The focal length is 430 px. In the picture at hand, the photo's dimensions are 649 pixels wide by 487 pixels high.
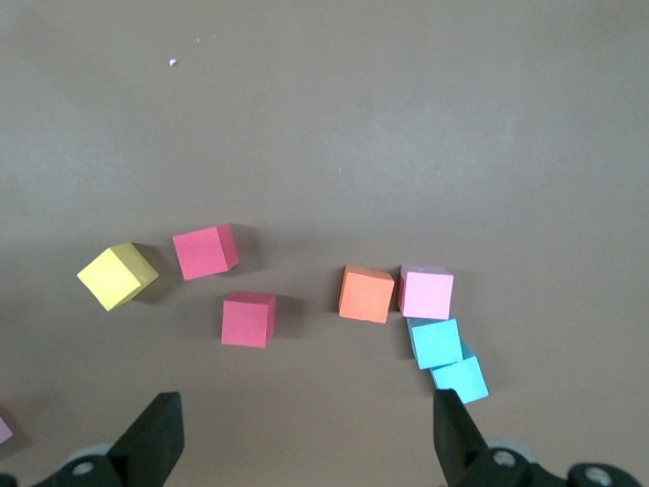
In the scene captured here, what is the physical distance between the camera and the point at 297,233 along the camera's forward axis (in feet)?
1.988

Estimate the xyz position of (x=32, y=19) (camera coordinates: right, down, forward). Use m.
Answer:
(-0.399, -0.307, 0.589)

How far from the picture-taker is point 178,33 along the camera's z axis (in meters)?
0.581

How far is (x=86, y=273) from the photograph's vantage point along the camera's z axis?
565mm

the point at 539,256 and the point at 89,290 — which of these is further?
the point at 89,290

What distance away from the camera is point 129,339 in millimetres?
637

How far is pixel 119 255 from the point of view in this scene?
1.869 ft

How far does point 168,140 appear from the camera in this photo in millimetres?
599

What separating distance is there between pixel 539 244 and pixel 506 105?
0.198 m

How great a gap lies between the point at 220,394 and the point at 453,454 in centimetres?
57.6

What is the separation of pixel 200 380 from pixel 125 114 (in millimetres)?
397

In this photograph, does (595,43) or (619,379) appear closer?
(595,43)

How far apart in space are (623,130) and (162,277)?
674 millimetres

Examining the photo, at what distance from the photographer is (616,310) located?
593 millimetres

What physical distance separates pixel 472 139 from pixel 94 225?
0.547m

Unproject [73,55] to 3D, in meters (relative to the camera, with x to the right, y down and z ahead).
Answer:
(-0.346, -0.259, 0.592)

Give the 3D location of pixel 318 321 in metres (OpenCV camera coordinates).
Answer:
(-0.009, 0.113, 0.620)

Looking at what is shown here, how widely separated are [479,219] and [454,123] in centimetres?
13.7

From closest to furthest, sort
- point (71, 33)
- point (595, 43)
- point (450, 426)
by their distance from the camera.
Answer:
point (450, 426)
point (595, 43)
point (71, 33)

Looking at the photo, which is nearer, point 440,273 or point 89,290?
point 440,273

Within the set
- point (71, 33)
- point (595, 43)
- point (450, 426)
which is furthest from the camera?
point (71, 33)

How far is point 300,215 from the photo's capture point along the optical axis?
603 mm

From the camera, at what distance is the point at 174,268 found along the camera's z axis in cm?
62.2
